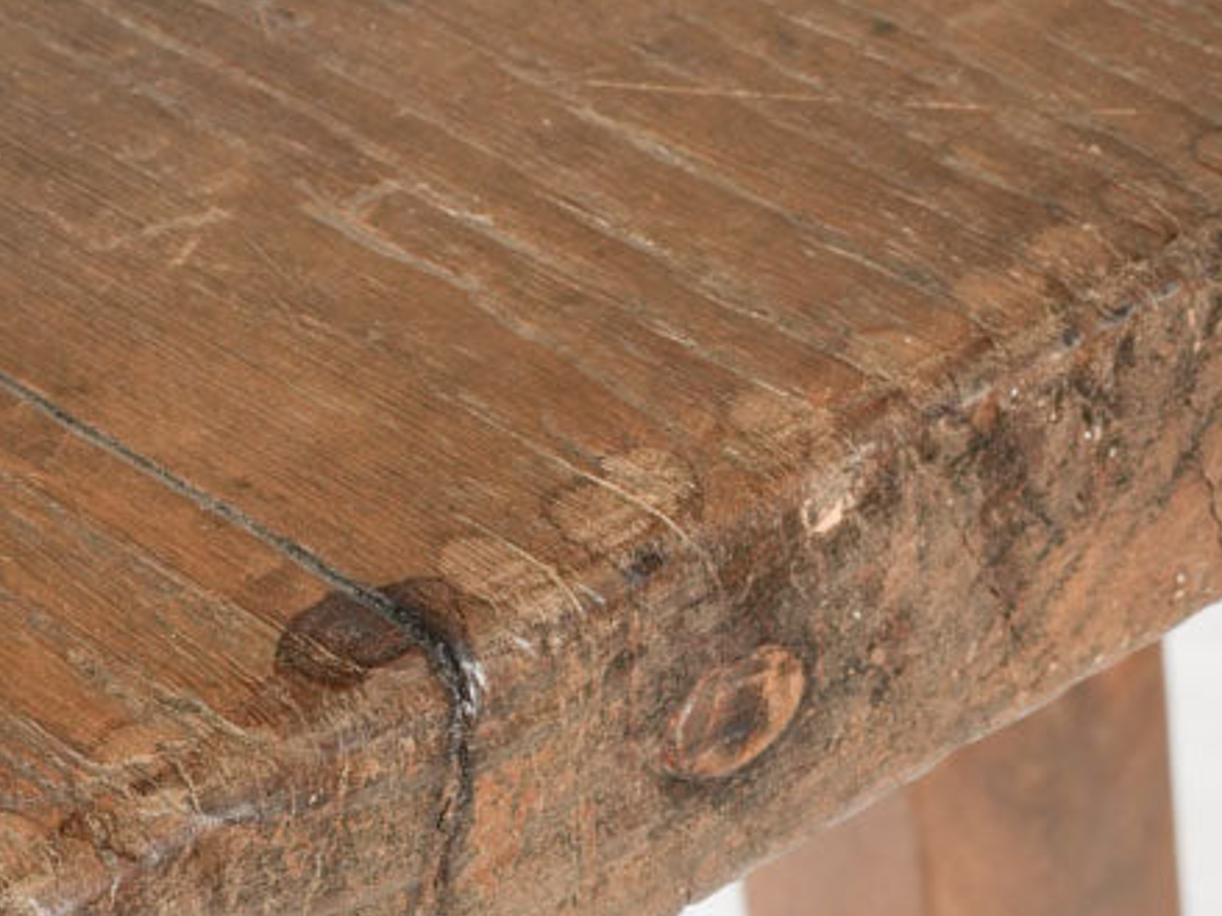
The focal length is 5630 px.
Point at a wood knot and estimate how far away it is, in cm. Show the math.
Position in the image: (360, 630)
Endpoints: (274, 664), (452, 597)
Size in the image = sqrt((452 - 274)^2 + (664 - 597)^2) = 190 px
Actual size ≈ 2.5 cm
Depth = focal length * actual size / size in the image = 5630 * 2.5 / 190 = 74.1 cm
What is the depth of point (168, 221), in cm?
81.1
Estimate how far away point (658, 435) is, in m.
0.772
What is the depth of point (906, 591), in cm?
79.6
